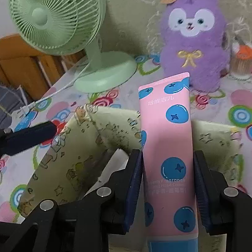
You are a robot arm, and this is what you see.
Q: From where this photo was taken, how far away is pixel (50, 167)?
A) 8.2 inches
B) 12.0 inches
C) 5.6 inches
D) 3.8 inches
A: A)
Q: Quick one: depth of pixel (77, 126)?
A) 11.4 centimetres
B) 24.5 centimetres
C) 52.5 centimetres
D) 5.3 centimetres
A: B)
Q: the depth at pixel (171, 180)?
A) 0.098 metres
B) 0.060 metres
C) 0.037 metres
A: A)
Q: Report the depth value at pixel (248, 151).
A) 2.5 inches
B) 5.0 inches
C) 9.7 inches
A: C)
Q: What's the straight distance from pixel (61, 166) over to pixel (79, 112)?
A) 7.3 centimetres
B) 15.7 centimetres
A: A)
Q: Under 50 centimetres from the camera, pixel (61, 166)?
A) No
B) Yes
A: B)
